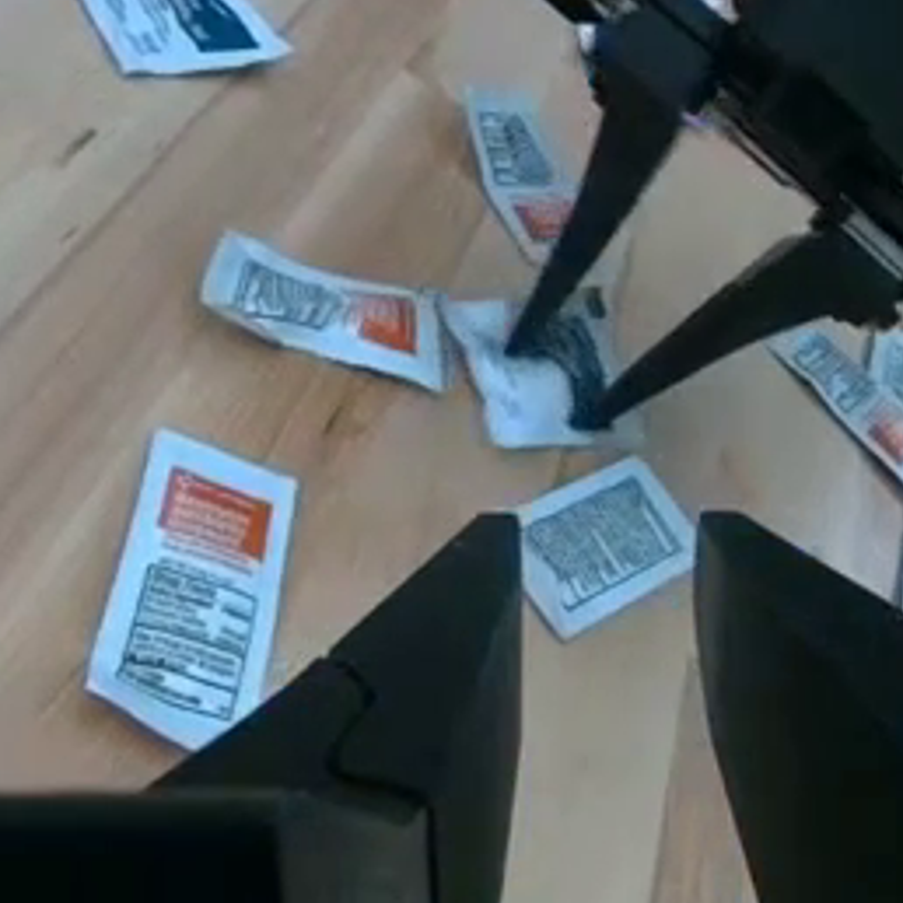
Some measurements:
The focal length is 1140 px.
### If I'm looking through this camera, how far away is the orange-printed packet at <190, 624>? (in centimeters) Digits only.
20.7

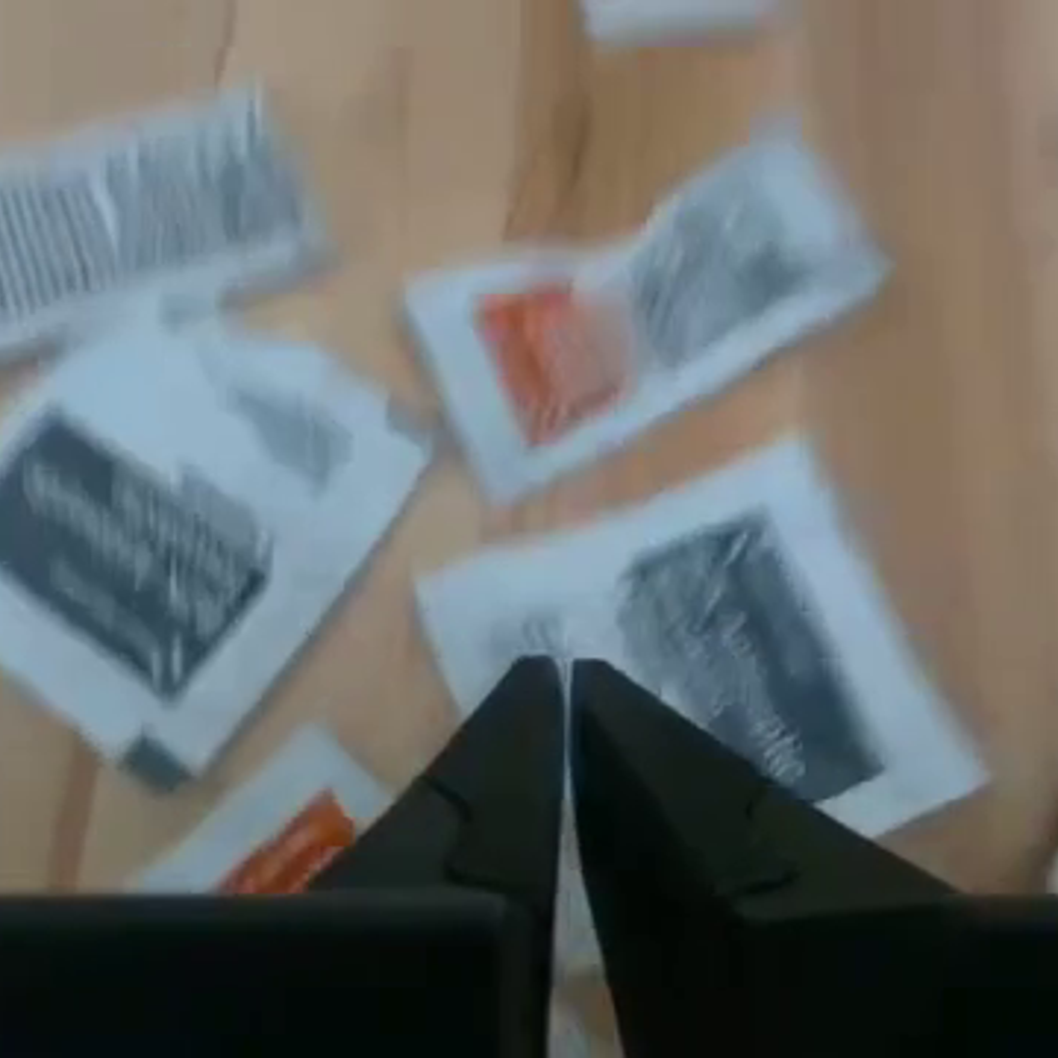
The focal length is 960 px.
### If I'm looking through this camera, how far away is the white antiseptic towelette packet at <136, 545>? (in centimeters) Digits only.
12.1

